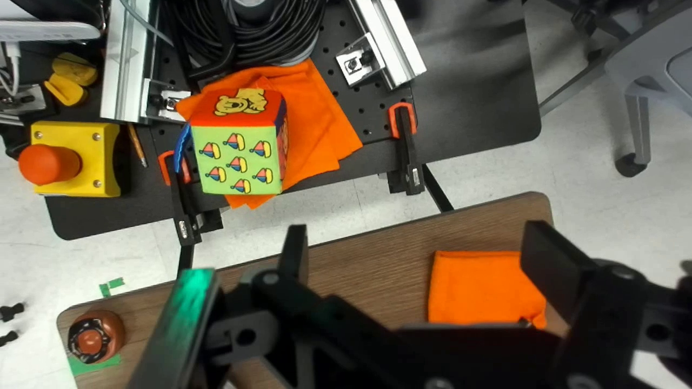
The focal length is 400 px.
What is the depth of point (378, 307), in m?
0.506
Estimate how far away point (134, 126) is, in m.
0.452
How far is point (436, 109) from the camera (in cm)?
47.9
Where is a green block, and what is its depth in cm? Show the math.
Pixel: (236, 154)
Opposite edges: (197, 160), (278, 160)
Span in pixels = 278 - 197 = 81 px
Real span ~ 7.8 cm
Depth = focal length * real span / span in pixels = 400 * 7.8 / 81 = 38.5 cm
